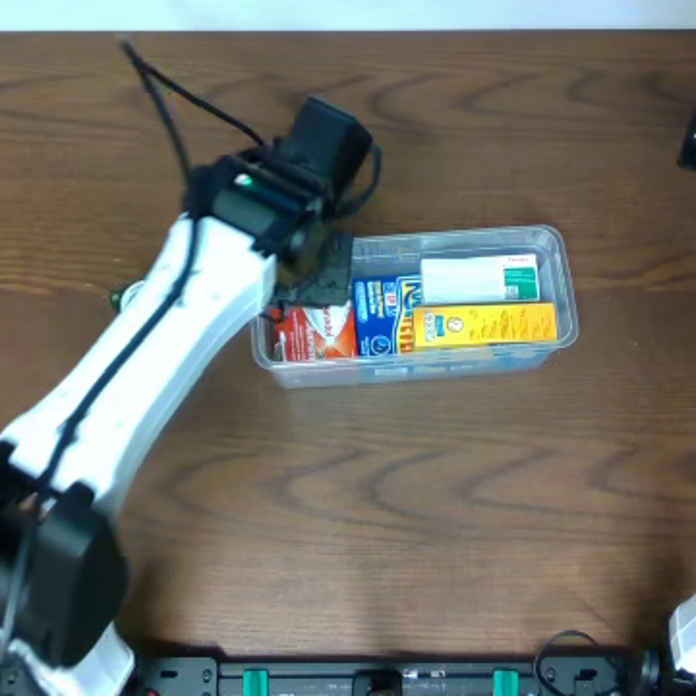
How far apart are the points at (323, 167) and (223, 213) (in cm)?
9.8
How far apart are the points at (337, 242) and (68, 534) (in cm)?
37.0
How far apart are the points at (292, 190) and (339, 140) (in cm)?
7.0
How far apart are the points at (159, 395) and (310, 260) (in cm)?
15.7
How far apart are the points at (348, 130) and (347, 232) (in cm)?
12.3
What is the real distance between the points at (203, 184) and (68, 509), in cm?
21.7
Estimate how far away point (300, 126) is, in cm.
59.8
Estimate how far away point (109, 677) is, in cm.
65.7
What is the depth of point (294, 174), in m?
0.596
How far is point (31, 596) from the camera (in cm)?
44.6
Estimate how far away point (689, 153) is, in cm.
74.1
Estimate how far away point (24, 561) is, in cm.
46.5
